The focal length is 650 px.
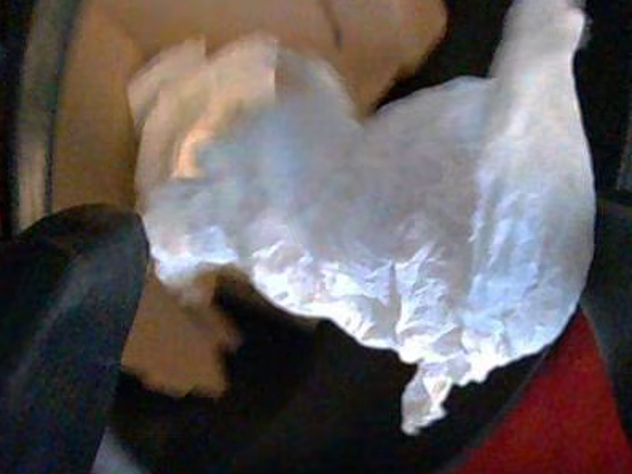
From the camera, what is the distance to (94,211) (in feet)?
0.311

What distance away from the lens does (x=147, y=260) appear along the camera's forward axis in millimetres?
100

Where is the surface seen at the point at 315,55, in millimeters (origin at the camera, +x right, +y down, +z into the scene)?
(0, -99, 358)

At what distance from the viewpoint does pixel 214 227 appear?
125 millimetres

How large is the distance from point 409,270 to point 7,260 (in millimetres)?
56

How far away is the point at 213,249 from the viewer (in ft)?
0.411

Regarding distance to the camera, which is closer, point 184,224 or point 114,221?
point 114,221

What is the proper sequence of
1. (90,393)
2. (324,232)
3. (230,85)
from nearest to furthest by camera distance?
(90,393) → (324,232) → (230,85)

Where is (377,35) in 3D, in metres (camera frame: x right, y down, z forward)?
(0.034, -0.111, 0.360)

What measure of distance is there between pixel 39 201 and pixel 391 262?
119 mm

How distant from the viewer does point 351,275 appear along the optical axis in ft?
0.353

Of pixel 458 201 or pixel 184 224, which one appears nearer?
pixel 458 201

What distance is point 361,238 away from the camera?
10.5 cm

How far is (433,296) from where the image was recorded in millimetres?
98

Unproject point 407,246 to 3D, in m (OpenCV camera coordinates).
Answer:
(0.014, 0.002, 0.099)

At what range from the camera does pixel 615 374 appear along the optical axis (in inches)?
3.26

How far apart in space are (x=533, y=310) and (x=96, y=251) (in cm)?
5.9

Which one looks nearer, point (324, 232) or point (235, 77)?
point (324, 232)

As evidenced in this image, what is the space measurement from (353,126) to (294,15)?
245 millimetres

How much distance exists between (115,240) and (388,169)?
43 millimetres

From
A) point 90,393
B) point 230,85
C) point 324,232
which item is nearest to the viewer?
point 90,393

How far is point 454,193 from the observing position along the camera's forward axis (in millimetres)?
93

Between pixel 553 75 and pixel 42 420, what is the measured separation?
0.256ft
